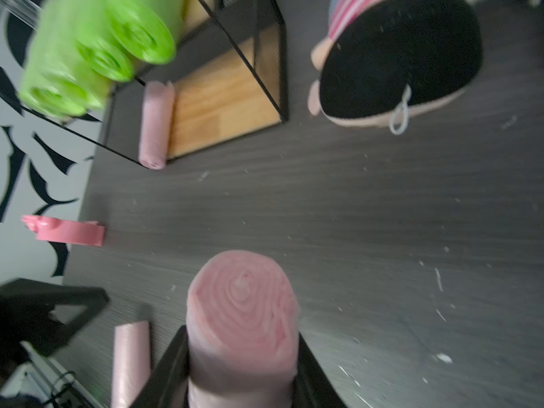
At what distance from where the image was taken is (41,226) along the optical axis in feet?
1.227

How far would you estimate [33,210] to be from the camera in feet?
1.654

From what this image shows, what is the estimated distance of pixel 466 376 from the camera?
0.623 ft

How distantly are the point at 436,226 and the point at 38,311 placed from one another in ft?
1.103

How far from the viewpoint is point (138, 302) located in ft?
1.204

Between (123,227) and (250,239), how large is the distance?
1.025ft

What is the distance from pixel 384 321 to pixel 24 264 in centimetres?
76.6

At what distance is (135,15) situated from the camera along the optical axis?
150mm

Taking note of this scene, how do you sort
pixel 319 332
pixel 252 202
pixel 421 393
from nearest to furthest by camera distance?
pixel 421 393
pixel 319 332
pixel 252 202

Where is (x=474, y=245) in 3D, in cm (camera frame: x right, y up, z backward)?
(15.9, -3.1, -20.6)

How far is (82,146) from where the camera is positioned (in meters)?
0.603

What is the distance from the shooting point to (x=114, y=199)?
1.572 ft

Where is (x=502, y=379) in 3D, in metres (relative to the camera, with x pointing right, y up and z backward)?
(0.159, -0.115, -0.183)

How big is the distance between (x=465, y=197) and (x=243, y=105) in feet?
0.887

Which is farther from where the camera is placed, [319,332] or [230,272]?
[319,332]

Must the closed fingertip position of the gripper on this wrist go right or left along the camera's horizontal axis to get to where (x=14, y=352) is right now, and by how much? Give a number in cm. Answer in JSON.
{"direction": "left", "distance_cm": 19.5}

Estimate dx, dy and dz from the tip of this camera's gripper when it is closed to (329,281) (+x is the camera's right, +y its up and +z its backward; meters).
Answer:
(0.070, -0.023, -0.151)

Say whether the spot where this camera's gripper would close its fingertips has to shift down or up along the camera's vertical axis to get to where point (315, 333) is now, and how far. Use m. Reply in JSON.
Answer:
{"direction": "down", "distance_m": 0.072}

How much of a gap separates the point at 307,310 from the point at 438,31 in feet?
0.781

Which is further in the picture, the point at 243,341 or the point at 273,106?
the point at 273,106

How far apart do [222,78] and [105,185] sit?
1.278 feet

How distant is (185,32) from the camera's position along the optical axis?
19.0cm

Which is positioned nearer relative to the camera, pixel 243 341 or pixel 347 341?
pixel 243 341

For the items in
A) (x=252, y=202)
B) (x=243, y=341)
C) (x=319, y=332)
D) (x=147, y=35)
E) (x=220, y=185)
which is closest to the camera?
(x=243, y=341)

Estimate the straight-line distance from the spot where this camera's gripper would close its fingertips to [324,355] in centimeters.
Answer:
17.4

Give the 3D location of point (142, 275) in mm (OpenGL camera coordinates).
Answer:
(-230, -118, -378)

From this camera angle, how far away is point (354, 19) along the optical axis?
19.5 cm
